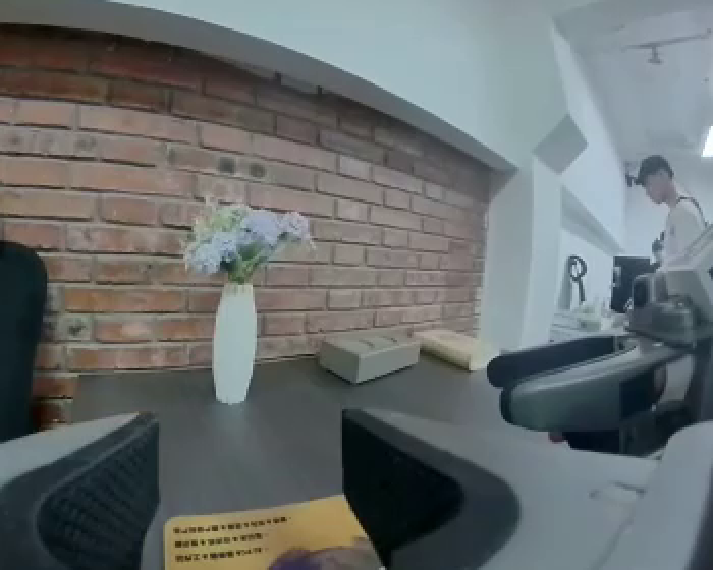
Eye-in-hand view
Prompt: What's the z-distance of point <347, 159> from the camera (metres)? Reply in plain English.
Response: The range from the camera to point <347, 159> is 0.792 m.

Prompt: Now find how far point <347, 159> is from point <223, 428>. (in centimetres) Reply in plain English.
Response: The direct distance between point <223, 428> and point <347, 159> works out to 69.3 cm.

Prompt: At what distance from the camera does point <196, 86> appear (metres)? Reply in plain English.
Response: Point <196, 86> is at a depth of 0.499 m.

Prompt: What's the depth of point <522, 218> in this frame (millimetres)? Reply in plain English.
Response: The range from the camera to point <522, 218> is 1258 mm.

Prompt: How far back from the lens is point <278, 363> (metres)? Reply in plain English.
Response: From where the picture was taken, point <278, 363> is about 0.702 m away.

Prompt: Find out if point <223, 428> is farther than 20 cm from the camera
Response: Yes

